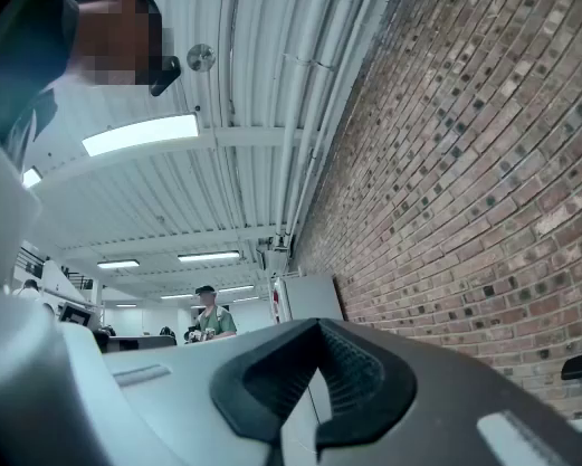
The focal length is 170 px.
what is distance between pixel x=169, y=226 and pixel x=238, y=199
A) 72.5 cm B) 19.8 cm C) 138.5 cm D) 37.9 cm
C) 138.5 cm

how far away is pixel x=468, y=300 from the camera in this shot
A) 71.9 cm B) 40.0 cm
B) 40.0 cm

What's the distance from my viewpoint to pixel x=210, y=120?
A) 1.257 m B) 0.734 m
A) 1.257 m

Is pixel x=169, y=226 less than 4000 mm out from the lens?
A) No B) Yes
B) Yes

